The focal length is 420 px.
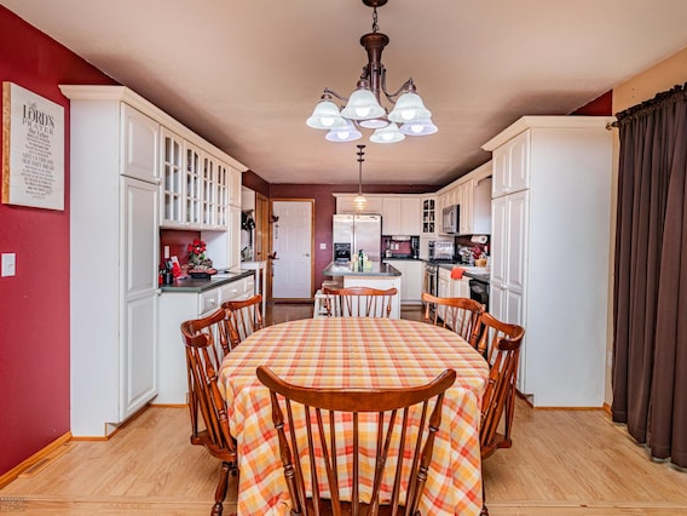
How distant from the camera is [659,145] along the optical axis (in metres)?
2.42

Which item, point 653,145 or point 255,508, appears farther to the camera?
point 653,145

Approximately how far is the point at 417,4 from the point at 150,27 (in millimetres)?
1367

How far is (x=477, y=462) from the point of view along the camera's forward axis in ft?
4.42

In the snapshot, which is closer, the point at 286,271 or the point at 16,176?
the point at 16,176

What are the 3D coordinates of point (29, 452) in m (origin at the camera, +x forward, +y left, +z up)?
(2.21, 1.67, -1.03)

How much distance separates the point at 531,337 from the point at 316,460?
2333 mm

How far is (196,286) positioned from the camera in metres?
3.12

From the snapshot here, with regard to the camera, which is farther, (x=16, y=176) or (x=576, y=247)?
(x=576, y=247)

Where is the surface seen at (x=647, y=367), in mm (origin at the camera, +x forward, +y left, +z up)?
(2441, -1783, -642)

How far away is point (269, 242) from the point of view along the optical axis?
7.71 meters

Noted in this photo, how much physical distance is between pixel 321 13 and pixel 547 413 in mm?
2984

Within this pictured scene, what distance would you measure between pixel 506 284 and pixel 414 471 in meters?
2.65

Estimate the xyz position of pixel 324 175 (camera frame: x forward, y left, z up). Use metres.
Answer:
(6.89, 0.31, 1.37)

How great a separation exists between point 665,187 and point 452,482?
2146mm

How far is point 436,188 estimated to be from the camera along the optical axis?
7.94m

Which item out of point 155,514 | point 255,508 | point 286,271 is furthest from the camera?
point 286,271

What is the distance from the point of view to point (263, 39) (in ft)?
7.48

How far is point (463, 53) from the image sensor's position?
2426 millimetres

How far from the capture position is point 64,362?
2.47m

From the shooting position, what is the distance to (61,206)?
7.85 feet

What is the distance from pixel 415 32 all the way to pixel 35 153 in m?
2.08

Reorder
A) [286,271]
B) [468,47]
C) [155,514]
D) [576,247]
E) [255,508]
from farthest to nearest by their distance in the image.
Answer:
[286,271]
[576,247]
[468,47]
[155,514]
[255,508]
